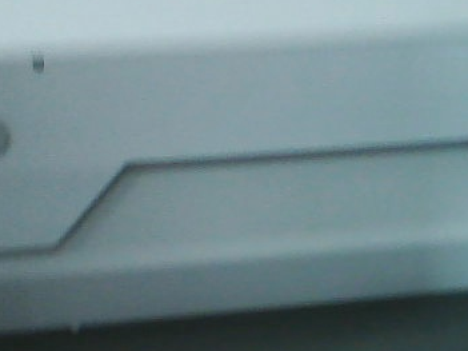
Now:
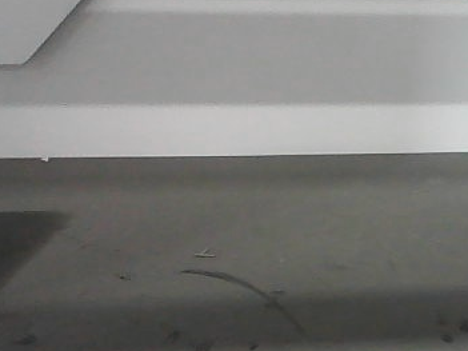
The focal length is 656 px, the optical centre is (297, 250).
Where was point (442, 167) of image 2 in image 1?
[464, 311]
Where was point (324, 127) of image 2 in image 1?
[344, 278]
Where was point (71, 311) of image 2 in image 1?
out of view
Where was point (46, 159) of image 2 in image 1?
[76, 330]
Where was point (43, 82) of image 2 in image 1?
[74, 258]
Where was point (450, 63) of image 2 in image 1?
[460, 210]
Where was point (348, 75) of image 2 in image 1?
[363, 228]
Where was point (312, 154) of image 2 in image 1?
[334, 304]
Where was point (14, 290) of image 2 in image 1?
out of view
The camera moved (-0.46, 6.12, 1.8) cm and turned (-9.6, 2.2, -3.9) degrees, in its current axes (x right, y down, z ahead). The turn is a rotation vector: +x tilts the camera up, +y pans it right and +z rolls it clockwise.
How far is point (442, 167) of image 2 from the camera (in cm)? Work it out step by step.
Same point in image 1: (464, 311)
Lens distortion: small
With the camera's turn undone = (464, 311) rotated by (9.6, -2.2, 3.9) degrees = (436, 211)
Disparity in y = 211 - 167 = 44 px
Pixels from centre = 211 - 250 = -39 px
Depth = (focal length × move down - pixels from centre × move ahead) / disparity = (656 × 6.12 - (-39) × 1.8) / 44 = (4014.72 - (-70.2)) / 44 = 4084.92 / 44 = 92.8 cm
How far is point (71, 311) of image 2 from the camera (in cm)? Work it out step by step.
Same point in image 1: out of view, so can't triangulate
Depth by eye ≈ 51.7 cm
